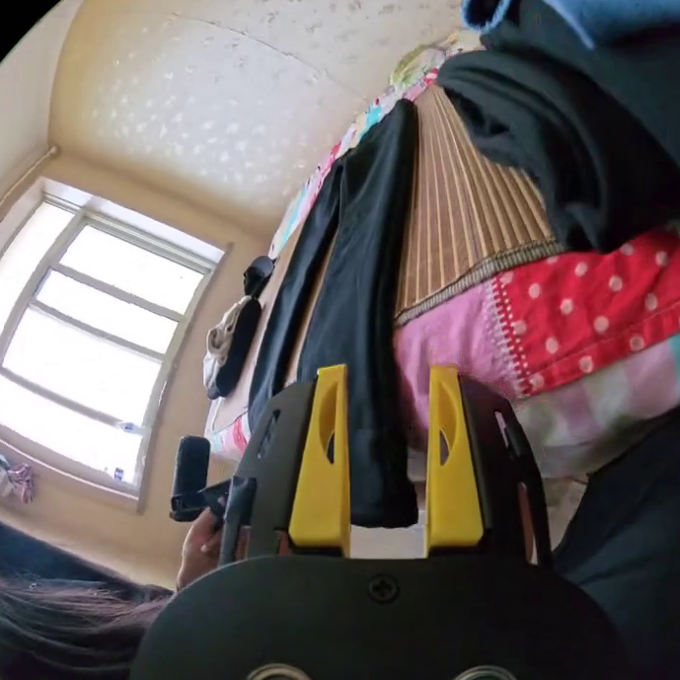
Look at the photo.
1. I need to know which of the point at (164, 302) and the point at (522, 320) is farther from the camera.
the point at (164, 302)
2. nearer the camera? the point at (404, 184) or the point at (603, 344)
The nearer one is the point at (603, 344).
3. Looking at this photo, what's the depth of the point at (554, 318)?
Its depth is about 12.1 cm.
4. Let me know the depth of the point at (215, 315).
Close to 184.8 cm.
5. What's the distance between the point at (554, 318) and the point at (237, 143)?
Roughly 208.2 cm in a straight line.
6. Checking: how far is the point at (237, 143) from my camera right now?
The depth is 154.8 cm.
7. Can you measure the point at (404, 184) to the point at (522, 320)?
Around 25.6 cm.
